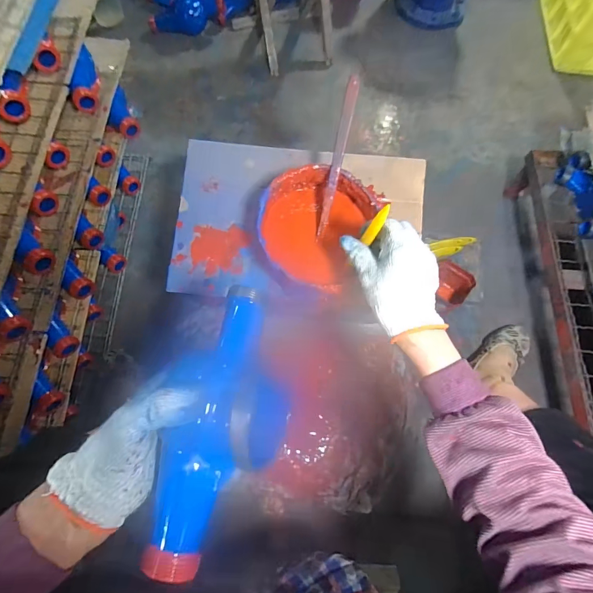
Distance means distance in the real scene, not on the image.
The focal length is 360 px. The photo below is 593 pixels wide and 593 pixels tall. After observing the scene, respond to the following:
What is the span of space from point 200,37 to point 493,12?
2.855ft

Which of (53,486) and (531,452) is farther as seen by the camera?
(531,452)

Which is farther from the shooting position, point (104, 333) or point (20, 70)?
point (104, 333)

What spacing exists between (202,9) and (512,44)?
2.882 ft

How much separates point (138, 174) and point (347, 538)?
89.6 centimetres

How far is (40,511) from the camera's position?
24.3 cm

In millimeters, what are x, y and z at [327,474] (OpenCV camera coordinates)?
(59, 333, 672)

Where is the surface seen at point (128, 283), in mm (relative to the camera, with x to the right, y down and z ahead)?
(-374, -30, 801)

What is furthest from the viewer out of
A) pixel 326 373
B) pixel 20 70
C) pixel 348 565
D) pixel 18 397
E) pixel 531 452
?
pixel 326 373

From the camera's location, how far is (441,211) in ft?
2.92

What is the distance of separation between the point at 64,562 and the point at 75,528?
2.4 centimetres

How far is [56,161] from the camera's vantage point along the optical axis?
0.59 m

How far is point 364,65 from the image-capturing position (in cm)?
101.0

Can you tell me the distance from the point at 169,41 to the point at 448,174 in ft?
2.77

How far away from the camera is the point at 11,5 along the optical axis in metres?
0.47

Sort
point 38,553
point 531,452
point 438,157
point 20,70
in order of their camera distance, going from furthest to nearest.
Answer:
point 438,157
point 20,70
point 531,452
point 38,553

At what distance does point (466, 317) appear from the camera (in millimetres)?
769

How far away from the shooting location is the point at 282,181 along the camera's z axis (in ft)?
1.59

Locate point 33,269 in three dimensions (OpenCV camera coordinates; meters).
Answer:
(-0.387, -0.040, 0.529)

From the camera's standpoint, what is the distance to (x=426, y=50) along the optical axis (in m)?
1.01

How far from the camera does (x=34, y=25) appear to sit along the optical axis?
0.49 m

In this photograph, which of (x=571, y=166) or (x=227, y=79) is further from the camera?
(x=227, y=79)

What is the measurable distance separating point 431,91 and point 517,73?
0.27 m
